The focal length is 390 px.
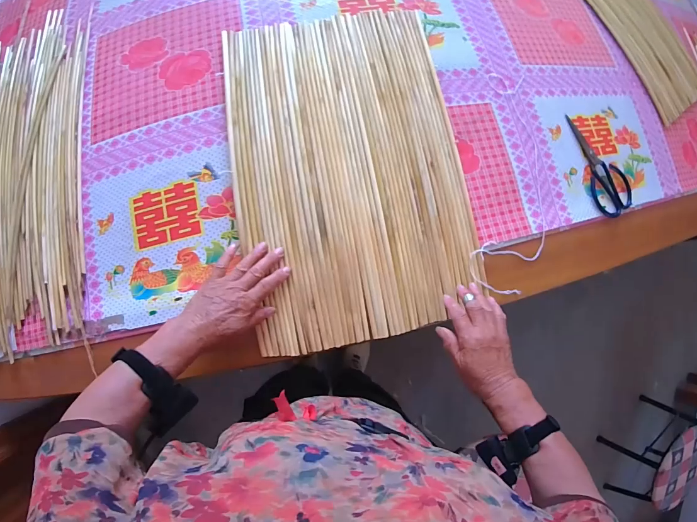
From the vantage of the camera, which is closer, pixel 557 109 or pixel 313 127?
pixel 313 127

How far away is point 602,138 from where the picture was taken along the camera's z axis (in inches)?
24.01

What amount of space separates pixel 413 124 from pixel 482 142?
12.4cm

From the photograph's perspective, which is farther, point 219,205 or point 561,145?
point 561,145

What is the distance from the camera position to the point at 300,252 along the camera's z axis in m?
0.526

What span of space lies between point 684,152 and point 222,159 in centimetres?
100.3

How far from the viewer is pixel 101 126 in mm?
525

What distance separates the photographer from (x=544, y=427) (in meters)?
0.373

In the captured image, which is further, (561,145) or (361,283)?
(561,145)

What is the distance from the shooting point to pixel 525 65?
60.1cm

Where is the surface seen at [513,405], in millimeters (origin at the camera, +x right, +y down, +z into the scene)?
(196, 172, 409)

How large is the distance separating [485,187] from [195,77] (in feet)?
1.633

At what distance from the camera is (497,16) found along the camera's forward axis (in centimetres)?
60.0

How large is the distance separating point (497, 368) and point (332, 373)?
0.804 metres

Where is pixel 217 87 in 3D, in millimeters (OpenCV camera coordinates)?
(-209, -275, 545)

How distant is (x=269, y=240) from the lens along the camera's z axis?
0.524 metres

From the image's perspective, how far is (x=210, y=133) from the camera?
54.1 centimetres

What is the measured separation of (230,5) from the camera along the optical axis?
55.6cm

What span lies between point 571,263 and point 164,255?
643mm

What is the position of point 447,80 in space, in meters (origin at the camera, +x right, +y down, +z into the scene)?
(0.165, -0.302, 0.582)

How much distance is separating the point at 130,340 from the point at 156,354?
0.189 m
